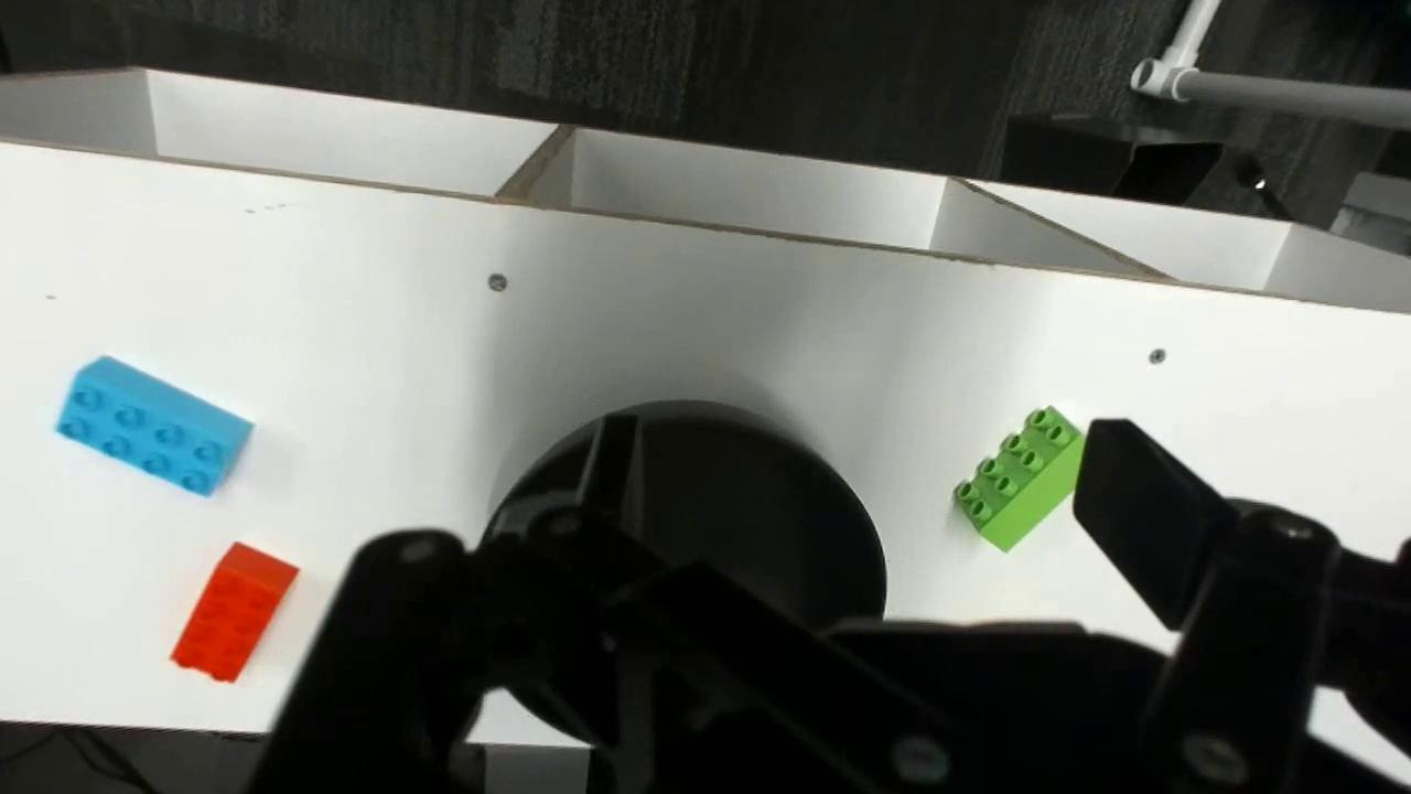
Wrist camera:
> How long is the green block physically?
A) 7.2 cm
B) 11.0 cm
A
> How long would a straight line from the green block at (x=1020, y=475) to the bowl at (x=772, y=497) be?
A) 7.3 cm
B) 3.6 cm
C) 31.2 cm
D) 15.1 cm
D
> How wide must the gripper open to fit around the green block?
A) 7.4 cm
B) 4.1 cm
B
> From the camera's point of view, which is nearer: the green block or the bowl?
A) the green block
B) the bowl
B
